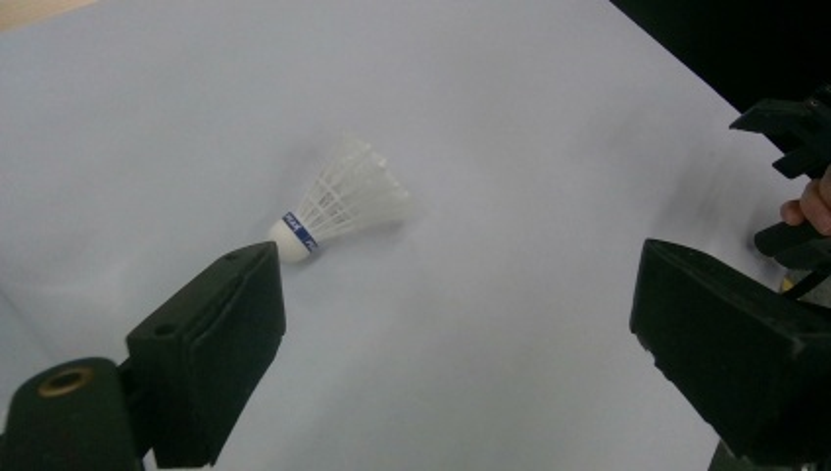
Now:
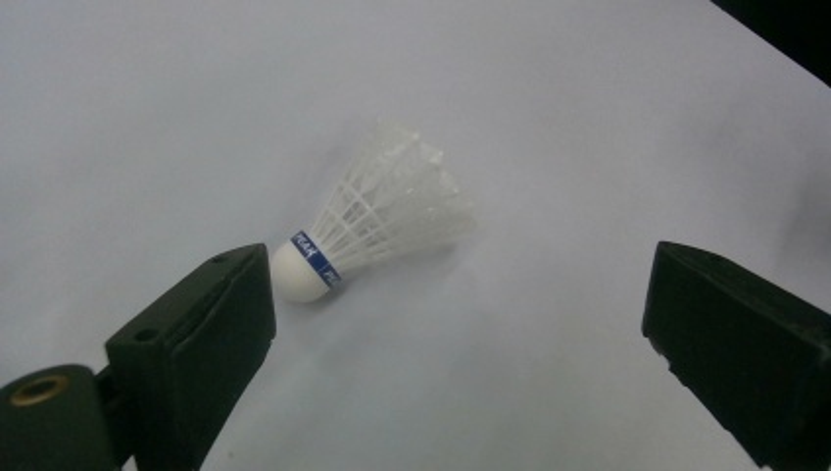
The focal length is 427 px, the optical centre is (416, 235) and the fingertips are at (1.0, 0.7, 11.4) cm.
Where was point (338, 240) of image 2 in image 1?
[315, 218]
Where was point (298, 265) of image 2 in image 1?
[288, 236]
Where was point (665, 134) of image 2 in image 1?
[575, 136]
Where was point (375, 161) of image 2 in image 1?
[340, 164]
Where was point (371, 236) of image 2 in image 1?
[339, 216]
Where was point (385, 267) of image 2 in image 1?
[350, 237]
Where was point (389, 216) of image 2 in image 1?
[350, 202]
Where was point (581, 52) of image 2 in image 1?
[510, 67]
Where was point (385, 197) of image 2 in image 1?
[347, 188]
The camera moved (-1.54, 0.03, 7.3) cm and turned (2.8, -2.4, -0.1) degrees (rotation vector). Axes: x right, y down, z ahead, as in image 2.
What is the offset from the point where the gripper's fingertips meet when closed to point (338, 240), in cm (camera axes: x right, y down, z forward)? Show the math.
Same point in image 1: (315, 218)
Lens distortion: small
Without the rotation = (315, 218) rotated by (-2.8, 2.4, 0.1) degrees = (334, 239)
Parallax in x = 334 − 338 = -4 px, too small to triangulate
Estimated depth ≈ 16.4 cm
Right of the camera = (x − centre x) × depth / focal length = (338 − 416) × 16.4 / 427 = -3.0 cm
Down from the camera = (y − centre y) × depth / focal length = (240 − 235) × 16.4 / 427 = 0.2 cm
Offset = (right, down, depth) − fingertips = (-3.0, 0.2, 16.4) − (1.0, 0.7, 11.4) = (-4.0, -0.5, 5.0) cm
Would closing now pinch that exact spot? no
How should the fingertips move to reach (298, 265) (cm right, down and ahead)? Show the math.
Same point in image 1: (288, 236)
Lens distortion: small
Without the rotation = (288, 236) rotated by (-2.8, 2.4, 0.1) degrees = (307, 257)
Parallax in x = 307 − 298 = 9 px, too small to triangulate
Estimated depth ≈ 16.1 cm
Right of the camera = (x − centre x) × depth / focal length = (298 − 416) × 16.1 / 427 = -4.4 cm
Down from the camera = (y − centre y) × depth / focal length = (265 − 235) × 16.1 / 427 = 1.1 cm
Offset = (right, down, depth) − fingertips = (-4.4, 1.1, 16.1) − (1.0, 0.7, 11.4) = (-5.4, 0.4, 4.7) cm
Would closing now pinch that exact spot? no
